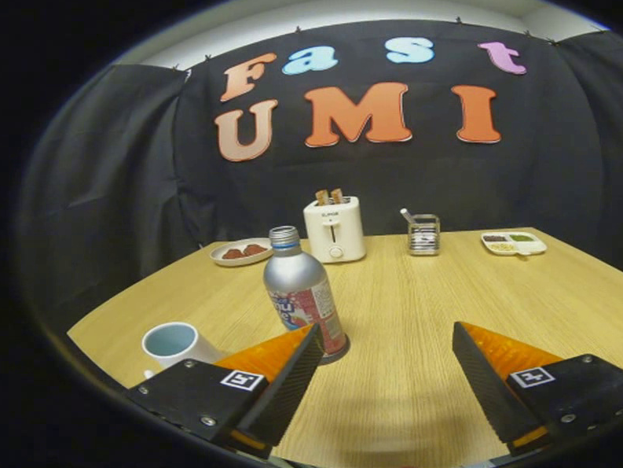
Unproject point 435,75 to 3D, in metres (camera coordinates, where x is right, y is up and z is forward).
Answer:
(0.300, 0.596, 0.614)

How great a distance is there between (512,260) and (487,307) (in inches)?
8.11

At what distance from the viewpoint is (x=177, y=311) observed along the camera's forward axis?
37.8 cm

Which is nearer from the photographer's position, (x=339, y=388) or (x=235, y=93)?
(x=339, y=388)

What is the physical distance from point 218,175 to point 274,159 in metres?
0.23

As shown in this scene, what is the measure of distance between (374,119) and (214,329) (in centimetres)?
72.0

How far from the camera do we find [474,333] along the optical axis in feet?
0.35

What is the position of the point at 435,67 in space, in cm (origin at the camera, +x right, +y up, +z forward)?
(29.9, 63.7, 60.6)

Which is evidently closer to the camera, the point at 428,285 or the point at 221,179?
the point at 428,285

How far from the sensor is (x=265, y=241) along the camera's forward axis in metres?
0.71

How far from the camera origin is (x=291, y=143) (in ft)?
2.61

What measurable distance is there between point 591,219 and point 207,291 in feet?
3.49

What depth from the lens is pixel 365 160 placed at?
752 millimetres

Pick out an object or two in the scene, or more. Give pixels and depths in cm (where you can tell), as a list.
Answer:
- white cup (171, 341)
- white toaster (335, 229): 51.5 cm
- small plate (240, 252): 65.4 cm
- wooden table (467, 292): 32.5 cm
- dark round disc (334, 357): 23.4 cm
- divided snack tray (514, 242): 46.5 cm

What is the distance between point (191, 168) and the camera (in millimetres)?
898

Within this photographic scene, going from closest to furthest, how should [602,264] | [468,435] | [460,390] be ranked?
1. [468,435]
2. [460,390]
3. [602,264]

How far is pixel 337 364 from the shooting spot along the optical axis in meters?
0.23

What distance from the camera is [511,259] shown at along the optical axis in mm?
410
